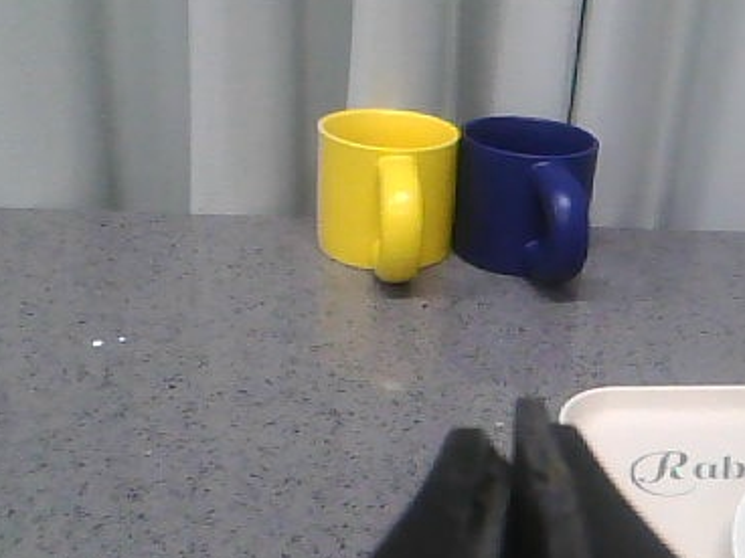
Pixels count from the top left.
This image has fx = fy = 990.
Operator: Scanning the image column by column from left to right, which do you reach first, the blue mug at (527,170) or the yellow mug at (387,160)?
Robot: the yellow mug
Operator: If a divider were set up midway between the yellow mug at (387,160) and the blue mug at (527,170), which compartment would the yellow mug at (387,160) end up in, from the camera's view: right or left?
Robot: left
Operator: From which side should air be blown at the tray at (679,447) to move it toward the photo's middle, left or right?
Robot: right
